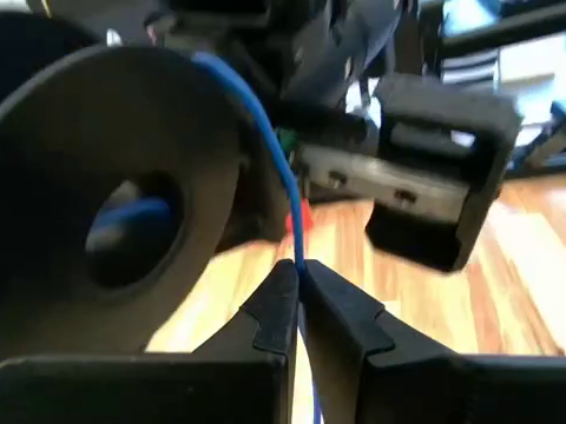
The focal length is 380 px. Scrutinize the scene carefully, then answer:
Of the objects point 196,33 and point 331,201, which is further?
point 331,201

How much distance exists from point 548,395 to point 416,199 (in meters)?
0.076

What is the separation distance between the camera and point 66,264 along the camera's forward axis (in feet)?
0.234

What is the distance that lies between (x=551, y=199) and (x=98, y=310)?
59.1cm

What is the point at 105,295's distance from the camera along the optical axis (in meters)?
0.080

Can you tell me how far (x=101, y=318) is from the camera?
8.1 centimetres

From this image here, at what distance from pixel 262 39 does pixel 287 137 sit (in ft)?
0.105

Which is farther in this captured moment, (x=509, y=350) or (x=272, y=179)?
(x=509, y=350)

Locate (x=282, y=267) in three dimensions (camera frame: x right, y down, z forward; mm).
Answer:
(0, 14, 98)

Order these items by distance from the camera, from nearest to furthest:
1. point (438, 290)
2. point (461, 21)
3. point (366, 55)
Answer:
point (366, 55) < point (438, 290) < point (461, 21)

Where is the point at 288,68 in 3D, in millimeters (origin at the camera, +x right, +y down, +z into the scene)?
(1, -46, 124)

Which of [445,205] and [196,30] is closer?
[445,205]

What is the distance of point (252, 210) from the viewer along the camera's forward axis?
125 mm

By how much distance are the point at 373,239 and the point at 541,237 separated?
0.438m

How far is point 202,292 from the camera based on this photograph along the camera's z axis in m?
0.547

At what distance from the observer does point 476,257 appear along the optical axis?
1.543ft

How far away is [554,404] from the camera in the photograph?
3.6cm

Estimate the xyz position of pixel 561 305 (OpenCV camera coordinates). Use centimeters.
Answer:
(27.1, 9.2, 38.9)

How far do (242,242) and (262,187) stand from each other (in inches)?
1.15

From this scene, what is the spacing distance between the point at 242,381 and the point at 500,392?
0.077 ft

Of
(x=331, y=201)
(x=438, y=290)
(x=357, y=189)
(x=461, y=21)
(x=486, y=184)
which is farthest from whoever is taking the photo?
(x=461, y=21)

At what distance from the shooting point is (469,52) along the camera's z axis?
0.879 metres

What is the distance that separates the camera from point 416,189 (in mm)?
106
